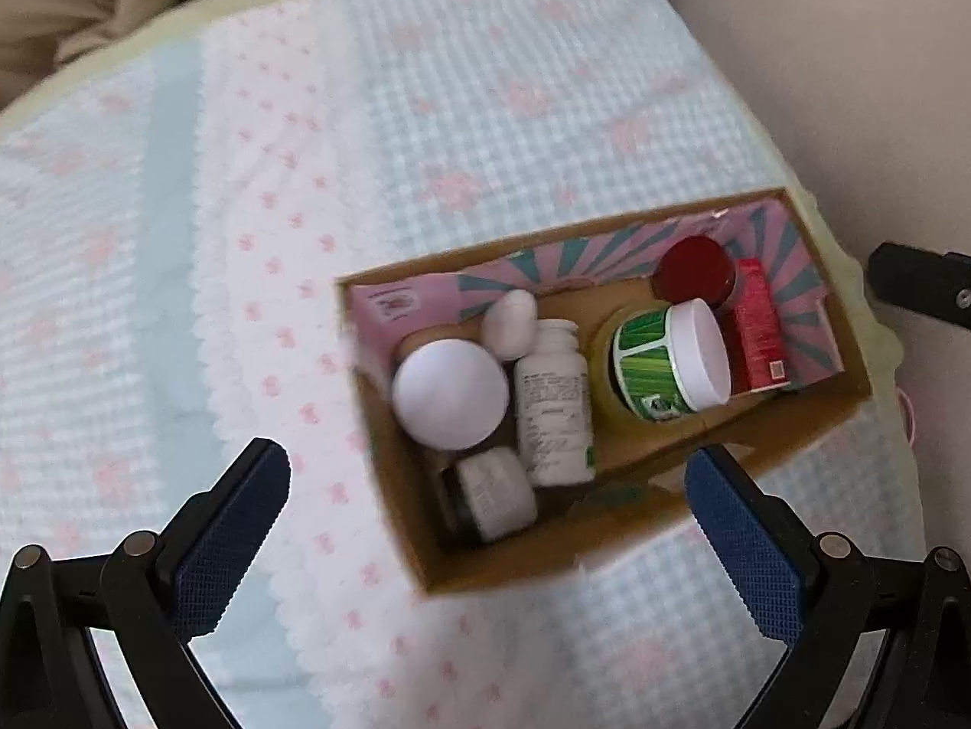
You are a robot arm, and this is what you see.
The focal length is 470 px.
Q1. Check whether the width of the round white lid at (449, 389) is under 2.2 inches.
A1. No

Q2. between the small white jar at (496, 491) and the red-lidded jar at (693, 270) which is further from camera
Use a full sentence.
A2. Depth comparison of the small white jar at (496, 491) and the red-lidded jar at (693, 270): the farther is the red-lidded jar.

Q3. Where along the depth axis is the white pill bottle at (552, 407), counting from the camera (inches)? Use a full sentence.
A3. The distance between the lens and the white pill bottle at (552, 407) is 11.1 inches.

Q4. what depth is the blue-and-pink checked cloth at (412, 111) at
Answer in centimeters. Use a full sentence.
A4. The blue-and-pink checked cloth at (412, 111) has a depth from the camera of 39.7 centimeters.

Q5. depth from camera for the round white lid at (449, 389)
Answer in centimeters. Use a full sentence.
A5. The distance between the lens and the round white lid at (449, 389) is 28.2 centimeters.

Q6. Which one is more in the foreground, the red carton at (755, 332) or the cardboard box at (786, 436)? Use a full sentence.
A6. Comparing the red carton at (755, 332) with the cardboard box at (786, 436), the nearer to the camera is the cardboard box.

